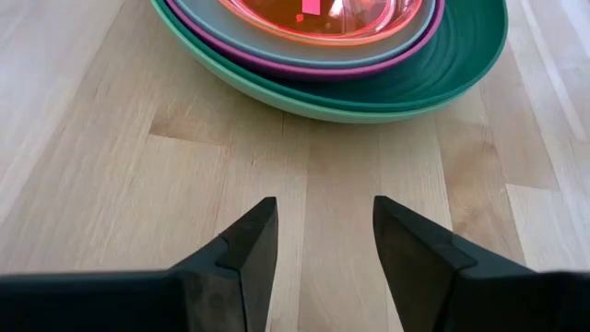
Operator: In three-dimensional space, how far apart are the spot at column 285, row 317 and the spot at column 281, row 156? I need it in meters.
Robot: about 0.087m
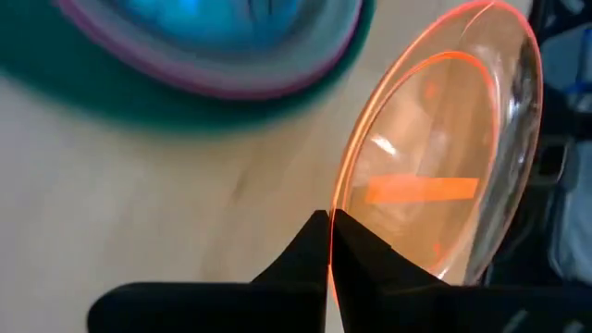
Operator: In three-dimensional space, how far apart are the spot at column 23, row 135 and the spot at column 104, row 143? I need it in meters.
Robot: about 0.036m
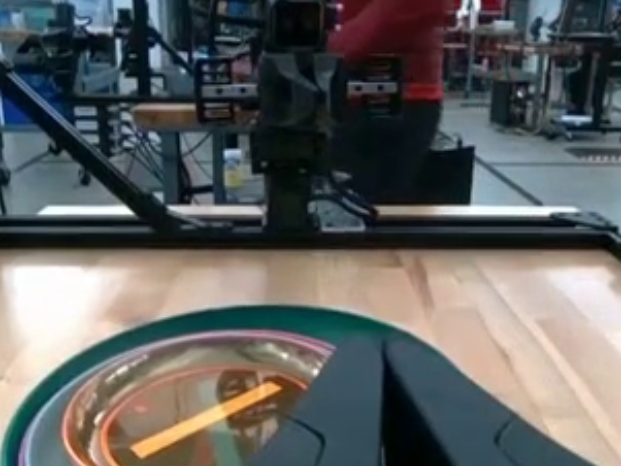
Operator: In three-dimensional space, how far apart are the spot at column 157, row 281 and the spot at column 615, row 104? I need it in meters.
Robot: about 5.131m
